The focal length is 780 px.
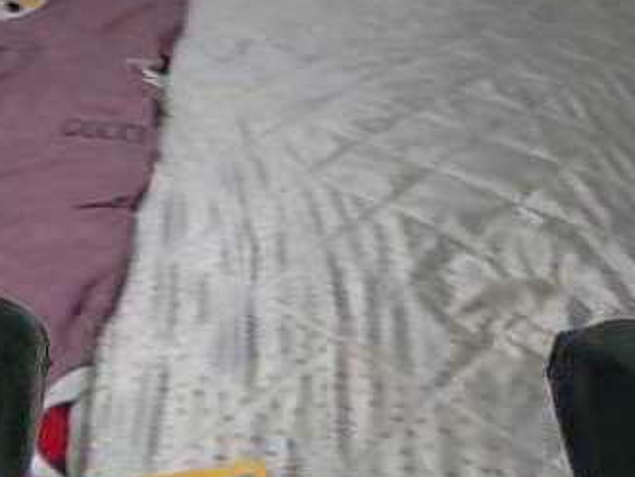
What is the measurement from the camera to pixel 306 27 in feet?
3.916

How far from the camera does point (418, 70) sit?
108.4 cm

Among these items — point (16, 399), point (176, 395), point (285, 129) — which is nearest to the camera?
point (16, 399)

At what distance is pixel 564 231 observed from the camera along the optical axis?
794 millimetres

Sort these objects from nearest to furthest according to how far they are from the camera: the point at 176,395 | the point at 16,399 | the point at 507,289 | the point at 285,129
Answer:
the point at 16,399 → the point at 176,395 → the point at 507,289 → the point at 285,129

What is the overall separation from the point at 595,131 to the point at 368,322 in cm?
44.3

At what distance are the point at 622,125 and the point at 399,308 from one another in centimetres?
44.7

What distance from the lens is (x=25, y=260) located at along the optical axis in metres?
0.690

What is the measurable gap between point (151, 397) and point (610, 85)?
75.7 centimetres

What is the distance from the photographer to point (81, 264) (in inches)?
27.10

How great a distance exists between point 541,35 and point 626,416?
3.892 feet

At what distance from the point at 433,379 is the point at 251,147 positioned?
0.392 metres

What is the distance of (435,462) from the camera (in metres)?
0.555

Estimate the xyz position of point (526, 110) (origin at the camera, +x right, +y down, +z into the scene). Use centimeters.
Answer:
(25.0, -15.2, 99.5)

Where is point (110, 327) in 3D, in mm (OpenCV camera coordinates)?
(-176, 76, 650)

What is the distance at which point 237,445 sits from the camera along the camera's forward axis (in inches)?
21.99

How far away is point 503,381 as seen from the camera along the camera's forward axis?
0.624m

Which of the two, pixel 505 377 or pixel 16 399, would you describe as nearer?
pixel 16 399

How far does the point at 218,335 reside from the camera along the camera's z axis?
0.650 m

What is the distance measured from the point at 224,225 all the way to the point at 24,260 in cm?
19.6

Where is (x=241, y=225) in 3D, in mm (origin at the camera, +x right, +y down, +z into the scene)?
(-76, -12, 777)

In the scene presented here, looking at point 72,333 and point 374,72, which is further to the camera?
point 374,72

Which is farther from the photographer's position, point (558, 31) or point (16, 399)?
point (558, 31)
